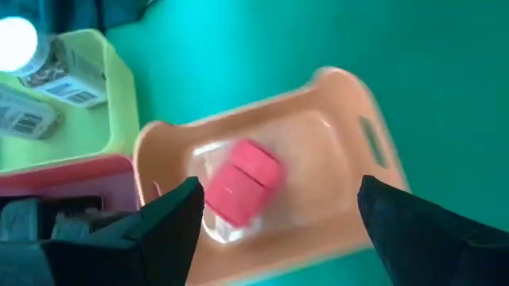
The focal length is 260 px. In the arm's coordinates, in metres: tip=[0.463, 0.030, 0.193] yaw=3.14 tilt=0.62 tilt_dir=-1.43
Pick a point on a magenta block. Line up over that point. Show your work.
Magenta block: pixel (238, 183)
Where the gripper would land: (283, 205)
Error right in the image: about -0.035 m
Error up in the image: about 0.014 m
Image right, in the arm's axes = (cos(yaw), sin(yaw)) = (cos(3.14), sin(3.14)) = (-1.000, 0.002)
Image up, in the arm's axes = (-sin(yaw), cos(yaw)) = (-0.002, -1.000)
Move = error right * image right + error up * image up = -0.035 * (-1.000, 0.002) + 0.014 * (-0.002, -1.000) = (0.035, -0.014) m
Target = tip + move = (0.463, 0.030) + (0.035, -0.014) = (0.498, 0.016) m
Distance to move = sqrt(0.035^2 + (-0.014)^2) = 0.038 m
Already lined up (within 0.02 m)? 0.038 >= 0.02, so no
